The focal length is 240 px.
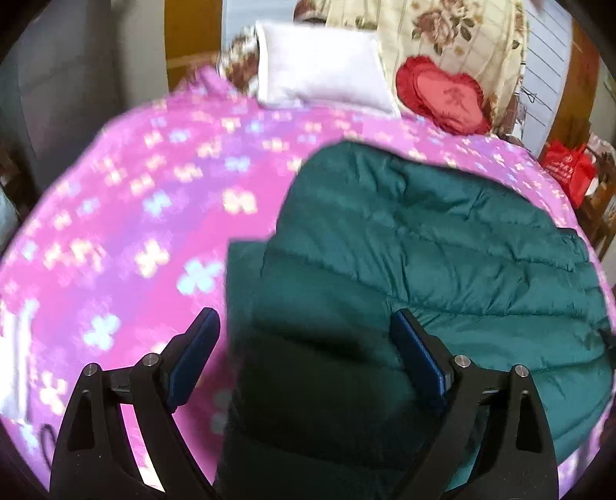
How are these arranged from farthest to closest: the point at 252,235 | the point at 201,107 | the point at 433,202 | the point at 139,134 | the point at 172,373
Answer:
the point at 201,107, the point at 139,134, the point at 252,235, the point at 433,202, the point at 172,373

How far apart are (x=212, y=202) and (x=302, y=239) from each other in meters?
0.156

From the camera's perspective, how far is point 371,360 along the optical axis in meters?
0.099

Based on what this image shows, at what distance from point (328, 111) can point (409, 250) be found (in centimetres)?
51.1

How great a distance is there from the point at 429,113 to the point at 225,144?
2.505ft

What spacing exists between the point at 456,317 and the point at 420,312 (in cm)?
2.5

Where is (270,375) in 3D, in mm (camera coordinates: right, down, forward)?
(-15, 54, 93)

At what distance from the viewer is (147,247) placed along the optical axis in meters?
0.203

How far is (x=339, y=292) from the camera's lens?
122 millimetres

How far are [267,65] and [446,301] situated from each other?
70.4cm

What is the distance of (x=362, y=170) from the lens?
0.572 ft

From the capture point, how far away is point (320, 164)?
18.4 cm

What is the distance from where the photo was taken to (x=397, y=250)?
0.137 m

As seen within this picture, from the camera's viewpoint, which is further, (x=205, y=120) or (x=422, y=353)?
(x=205, y=120)

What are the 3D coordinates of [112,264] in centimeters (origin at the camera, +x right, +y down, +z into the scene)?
(-19.7, 1.3, 18.4)

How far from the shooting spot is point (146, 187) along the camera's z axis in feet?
0.878

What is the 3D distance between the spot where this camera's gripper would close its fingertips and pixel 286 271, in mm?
26

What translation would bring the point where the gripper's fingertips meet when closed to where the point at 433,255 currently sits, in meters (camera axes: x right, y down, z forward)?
(0.082, -0.033, 0.004)

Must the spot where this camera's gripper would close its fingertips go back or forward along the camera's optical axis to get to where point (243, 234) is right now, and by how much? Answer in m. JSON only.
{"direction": "forward", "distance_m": 0.091}

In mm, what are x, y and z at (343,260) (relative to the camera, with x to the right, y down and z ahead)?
(22, 5, 135)

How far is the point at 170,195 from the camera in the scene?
0.844 feet

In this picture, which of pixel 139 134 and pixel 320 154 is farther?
pixel 139 134

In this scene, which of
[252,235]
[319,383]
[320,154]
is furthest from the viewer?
[252,235]

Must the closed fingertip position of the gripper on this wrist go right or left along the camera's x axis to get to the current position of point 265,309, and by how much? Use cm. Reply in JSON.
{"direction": "left", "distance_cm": 2.0}

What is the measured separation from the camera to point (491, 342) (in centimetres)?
10.1

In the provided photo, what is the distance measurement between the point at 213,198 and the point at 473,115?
1.001m
